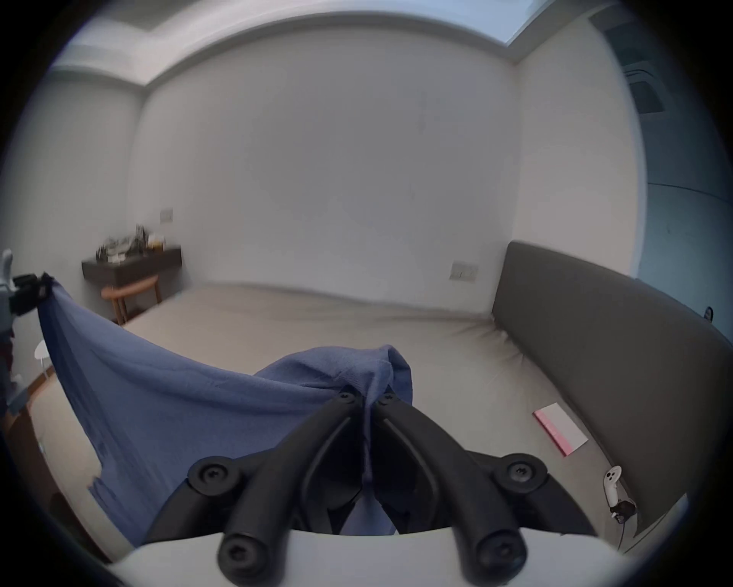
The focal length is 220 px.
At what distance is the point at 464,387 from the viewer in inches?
25.83

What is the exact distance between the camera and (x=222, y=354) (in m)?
0.658

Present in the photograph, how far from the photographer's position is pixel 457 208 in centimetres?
111.4

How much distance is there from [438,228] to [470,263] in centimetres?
29.4

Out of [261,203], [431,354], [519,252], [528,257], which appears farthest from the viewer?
[261,203]

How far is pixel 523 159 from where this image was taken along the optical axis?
94.8 cm

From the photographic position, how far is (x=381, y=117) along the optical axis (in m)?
0.953

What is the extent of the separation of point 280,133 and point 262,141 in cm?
12.1

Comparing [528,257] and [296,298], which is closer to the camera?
[528,257]

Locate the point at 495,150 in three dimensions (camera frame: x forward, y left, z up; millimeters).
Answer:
(971, -779, 863)

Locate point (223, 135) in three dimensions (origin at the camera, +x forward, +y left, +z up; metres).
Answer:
(0.973, 0.937, 1.048)

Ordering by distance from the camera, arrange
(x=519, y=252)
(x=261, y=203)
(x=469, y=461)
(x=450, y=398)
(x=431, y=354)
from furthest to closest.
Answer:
(x=261, y=203), (x=519, y=252), (x=431, y=354), (x=450, y=398), (x=469, y=461)

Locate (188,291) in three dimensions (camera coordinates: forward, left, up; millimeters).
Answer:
(1102, 1152, 15)

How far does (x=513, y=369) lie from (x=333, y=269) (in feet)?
3.504

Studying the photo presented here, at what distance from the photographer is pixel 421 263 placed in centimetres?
123.2

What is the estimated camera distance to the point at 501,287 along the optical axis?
3.844 feet

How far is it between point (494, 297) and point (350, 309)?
3.051 feet

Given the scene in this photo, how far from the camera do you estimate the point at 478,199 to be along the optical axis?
1.086 meters

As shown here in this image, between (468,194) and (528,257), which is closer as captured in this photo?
(528,257)

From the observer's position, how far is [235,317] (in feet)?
3.036

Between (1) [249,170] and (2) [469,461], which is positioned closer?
(2) [469,461]

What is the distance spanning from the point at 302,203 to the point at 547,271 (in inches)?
51.95

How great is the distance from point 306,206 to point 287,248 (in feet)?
0.901
